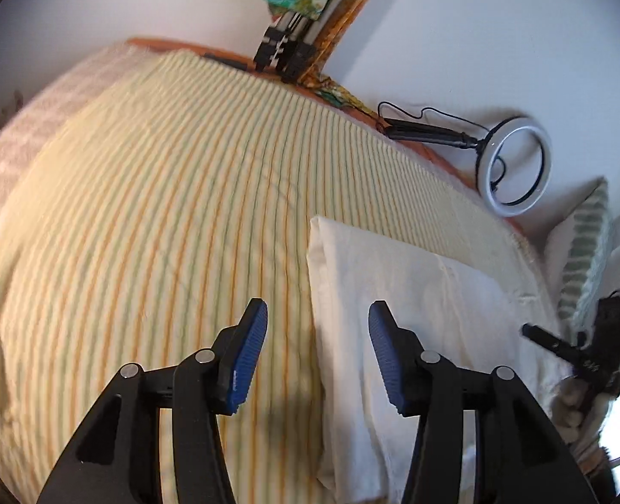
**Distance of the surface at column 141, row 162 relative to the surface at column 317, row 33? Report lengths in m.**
~0.293 m.

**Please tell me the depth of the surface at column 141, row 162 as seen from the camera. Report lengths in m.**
~0.163 m.

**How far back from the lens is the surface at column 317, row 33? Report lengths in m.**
~0.271 m.

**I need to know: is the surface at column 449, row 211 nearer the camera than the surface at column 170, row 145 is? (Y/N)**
N.

